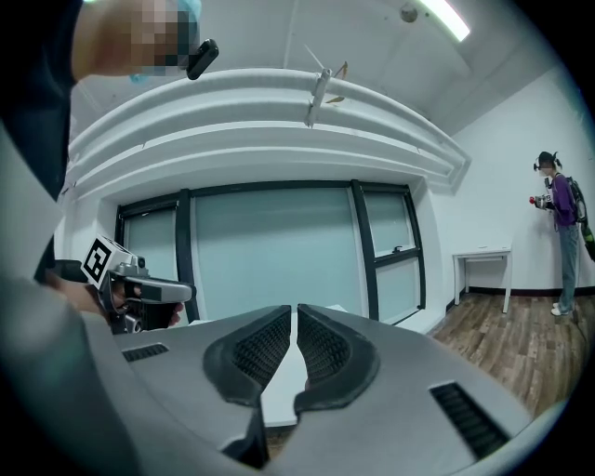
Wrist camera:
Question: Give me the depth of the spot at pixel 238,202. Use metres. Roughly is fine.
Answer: 1.25 m

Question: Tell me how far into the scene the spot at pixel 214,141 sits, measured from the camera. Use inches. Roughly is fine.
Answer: 35 in

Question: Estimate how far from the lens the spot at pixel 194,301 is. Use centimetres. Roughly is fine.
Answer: 100 cm

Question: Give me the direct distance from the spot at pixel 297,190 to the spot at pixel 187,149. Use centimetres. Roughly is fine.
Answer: 107 cm

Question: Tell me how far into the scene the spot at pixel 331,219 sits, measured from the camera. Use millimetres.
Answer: 1412 mm

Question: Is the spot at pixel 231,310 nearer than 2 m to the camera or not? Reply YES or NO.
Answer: YES

